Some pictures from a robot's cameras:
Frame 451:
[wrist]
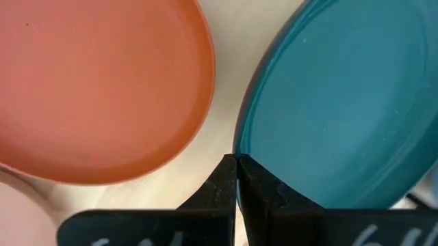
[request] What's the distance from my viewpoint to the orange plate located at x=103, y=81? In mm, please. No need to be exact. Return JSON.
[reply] {"answer_mm": 190}
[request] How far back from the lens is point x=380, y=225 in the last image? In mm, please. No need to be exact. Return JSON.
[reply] {"answer_mm": 34}
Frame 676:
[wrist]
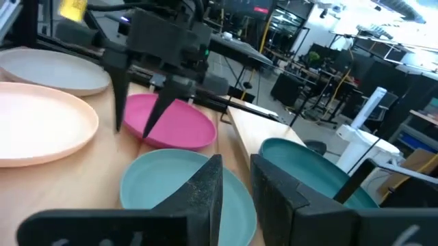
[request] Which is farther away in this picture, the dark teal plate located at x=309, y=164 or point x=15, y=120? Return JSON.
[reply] {"answer": "dark teal plate located at x=309, y=164"}
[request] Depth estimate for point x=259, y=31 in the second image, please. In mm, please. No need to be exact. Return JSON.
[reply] {"answer_mm": 1193}
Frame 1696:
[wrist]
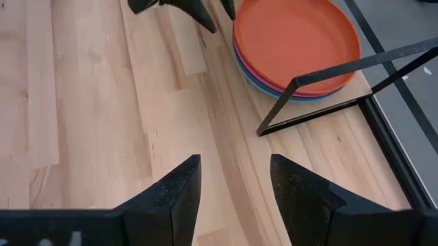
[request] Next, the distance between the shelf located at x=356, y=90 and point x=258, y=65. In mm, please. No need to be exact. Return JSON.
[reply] {"answer_mm": 190}
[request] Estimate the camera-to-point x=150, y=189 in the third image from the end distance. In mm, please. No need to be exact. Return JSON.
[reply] {"answer_mm": 252}
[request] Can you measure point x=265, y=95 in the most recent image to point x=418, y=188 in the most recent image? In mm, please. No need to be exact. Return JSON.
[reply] {"answer_mm": 300}
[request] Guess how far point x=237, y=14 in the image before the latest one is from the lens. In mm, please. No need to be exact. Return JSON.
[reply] {"answer_mm": 1188}
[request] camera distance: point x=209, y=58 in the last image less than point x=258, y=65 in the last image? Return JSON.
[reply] {"answer": false}
